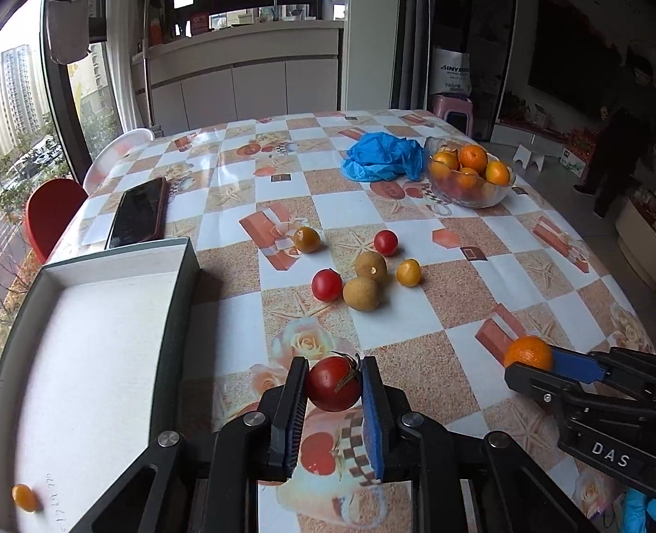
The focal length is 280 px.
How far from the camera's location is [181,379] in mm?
165

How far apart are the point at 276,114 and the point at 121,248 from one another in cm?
151.9

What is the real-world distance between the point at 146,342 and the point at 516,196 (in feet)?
1.572

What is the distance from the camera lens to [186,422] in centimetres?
14.4

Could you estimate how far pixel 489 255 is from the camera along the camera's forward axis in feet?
0.845

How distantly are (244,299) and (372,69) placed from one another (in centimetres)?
154.1

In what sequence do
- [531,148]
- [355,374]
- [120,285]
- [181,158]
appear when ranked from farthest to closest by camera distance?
[531,148] → [181,158] → [120,285] → [355,374]

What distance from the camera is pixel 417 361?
179mm

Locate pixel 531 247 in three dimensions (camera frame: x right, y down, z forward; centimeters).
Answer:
(23.7, -2.8, 26.9)

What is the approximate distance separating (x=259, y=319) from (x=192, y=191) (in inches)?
9.37

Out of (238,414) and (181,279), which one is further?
(181,279)

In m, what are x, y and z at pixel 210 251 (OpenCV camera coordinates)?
(-0.113, -0.016, 0.257)

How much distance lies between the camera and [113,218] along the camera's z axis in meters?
0.295

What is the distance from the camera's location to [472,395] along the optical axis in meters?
0.158

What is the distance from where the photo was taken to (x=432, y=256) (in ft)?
0.828

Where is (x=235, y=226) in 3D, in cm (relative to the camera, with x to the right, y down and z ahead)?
(-9.6, -4.3, 28.2)

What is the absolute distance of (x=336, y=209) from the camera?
302mm

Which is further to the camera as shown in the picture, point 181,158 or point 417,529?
point 181,158

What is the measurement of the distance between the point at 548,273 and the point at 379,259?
0.661 feet

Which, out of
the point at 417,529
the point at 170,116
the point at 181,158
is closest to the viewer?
the point at 417,529

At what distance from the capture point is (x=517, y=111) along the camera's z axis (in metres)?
1.932

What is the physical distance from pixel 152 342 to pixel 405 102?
1.698 metres

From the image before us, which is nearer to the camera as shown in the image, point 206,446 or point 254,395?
point 206,446
